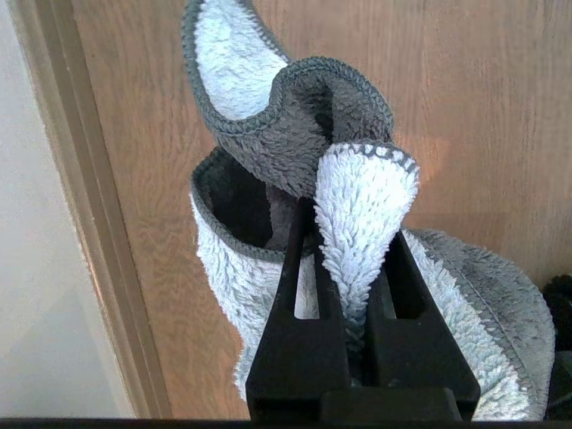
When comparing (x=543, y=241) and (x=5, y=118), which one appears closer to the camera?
(x=5, y=118)

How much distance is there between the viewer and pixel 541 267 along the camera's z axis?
1.667 ft

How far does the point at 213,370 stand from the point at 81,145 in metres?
0.39

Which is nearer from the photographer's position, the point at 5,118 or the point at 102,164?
the point at 5,118

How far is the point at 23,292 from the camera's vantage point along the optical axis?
0.37 metres

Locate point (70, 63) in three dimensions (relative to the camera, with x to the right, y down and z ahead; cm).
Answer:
(-22.0, -15.4, 41.1)

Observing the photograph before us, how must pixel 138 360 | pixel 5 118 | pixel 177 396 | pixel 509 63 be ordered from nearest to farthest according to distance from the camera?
1. pixel 5 118
2. pixel 509 63
3. pixel 138 360
4. pixel 177 396

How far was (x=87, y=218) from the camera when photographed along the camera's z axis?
1.457 feet

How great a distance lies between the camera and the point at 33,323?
0.38 m

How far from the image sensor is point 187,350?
23.63 inches

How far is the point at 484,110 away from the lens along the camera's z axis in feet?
1.43

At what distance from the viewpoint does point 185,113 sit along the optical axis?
0.45 metres

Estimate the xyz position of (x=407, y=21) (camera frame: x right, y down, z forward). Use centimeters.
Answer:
(12.8, -20.3, 40.4)

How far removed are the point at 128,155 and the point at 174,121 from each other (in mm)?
72

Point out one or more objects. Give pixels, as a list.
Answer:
- grey fluffy cloth (361,197)

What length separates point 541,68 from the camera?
0.41 m

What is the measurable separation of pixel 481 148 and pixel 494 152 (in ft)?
0.06

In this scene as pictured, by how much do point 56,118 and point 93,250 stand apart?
15.0cm
